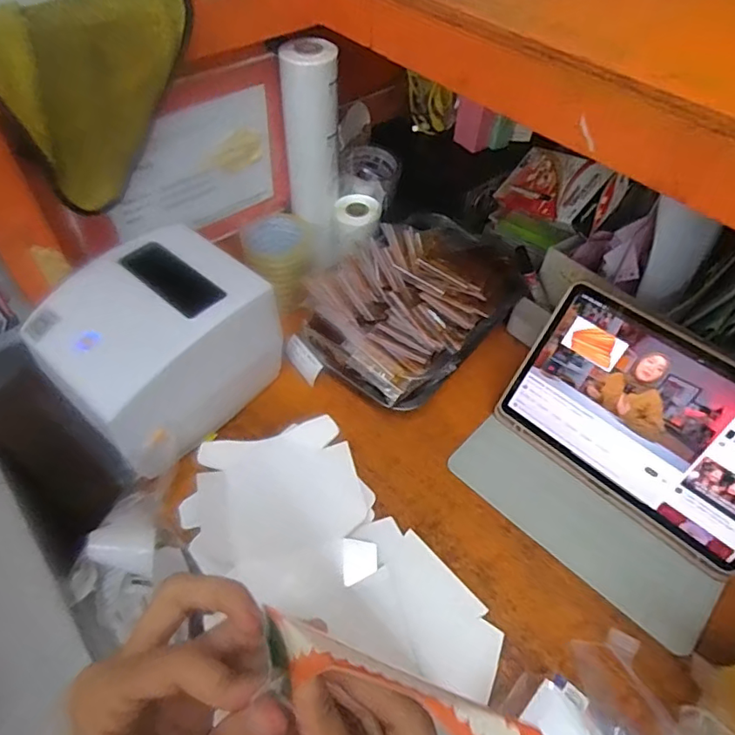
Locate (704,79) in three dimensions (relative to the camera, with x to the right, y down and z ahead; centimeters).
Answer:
(23.1, -19.8, 36.1)

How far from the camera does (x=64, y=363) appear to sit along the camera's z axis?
0.52 metres

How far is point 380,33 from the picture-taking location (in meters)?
0.51

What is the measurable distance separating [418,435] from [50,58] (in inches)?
20.57

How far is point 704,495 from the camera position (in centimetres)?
53.6

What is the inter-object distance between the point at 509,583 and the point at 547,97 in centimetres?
45.0

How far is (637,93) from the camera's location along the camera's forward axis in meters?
0.37

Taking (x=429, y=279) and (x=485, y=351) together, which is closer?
(x=429, y=279)

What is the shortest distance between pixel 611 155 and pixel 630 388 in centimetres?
25.7

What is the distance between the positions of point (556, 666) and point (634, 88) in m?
0.49

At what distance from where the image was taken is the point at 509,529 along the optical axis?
1.877 feet

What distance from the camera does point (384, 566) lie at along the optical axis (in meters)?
0.53

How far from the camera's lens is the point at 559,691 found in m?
0.44

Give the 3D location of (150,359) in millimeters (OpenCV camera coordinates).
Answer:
(-211, -8, 494)

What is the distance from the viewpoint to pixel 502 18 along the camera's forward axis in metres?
0.42

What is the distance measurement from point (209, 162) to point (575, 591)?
2.053 feet

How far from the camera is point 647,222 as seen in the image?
0.65 meters

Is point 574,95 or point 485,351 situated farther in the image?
point 485,351

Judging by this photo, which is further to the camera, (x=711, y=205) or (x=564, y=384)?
(x=564, y=384)

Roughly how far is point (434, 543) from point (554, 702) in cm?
17.3

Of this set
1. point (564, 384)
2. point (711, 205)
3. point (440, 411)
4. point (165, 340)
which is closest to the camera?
point (711, 205)

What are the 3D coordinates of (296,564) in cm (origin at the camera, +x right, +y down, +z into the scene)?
(-7.3, 19.9, 52.8)

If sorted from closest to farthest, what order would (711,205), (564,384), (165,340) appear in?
1. (711,205)
2. (165,340)
3. (564,384)
